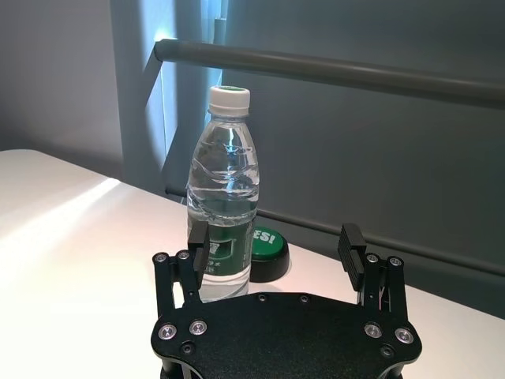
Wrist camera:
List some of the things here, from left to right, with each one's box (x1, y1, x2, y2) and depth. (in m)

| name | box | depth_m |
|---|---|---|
| clear plastic water bottle | [187, 86, 260, 302] | 0.226 |
| green push button | [250, 227, 290, 283] | 0.368 |

